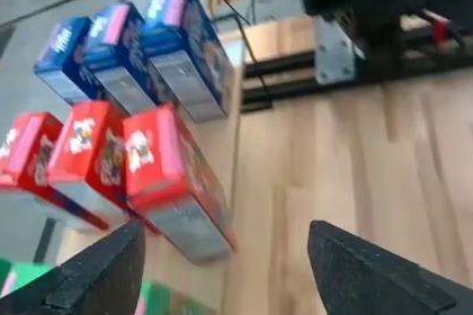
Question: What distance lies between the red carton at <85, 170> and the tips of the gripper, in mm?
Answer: 182

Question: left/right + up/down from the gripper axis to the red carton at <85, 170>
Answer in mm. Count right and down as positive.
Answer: (-91, 34)

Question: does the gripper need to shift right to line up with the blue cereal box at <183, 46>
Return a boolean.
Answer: false

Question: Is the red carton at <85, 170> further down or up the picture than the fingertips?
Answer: up

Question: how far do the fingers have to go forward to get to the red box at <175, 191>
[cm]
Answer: 11.2

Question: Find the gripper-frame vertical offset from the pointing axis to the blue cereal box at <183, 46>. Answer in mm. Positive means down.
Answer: -50

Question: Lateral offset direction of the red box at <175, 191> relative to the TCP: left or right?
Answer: left

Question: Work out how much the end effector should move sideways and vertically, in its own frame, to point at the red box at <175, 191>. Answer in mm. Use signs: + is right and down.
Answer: (-23, 33)

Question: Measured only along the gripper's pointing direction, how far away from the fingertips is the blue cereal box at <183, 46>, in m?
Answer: 0.235

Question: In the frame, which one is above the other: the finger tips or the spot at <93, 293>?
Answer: the finger tips

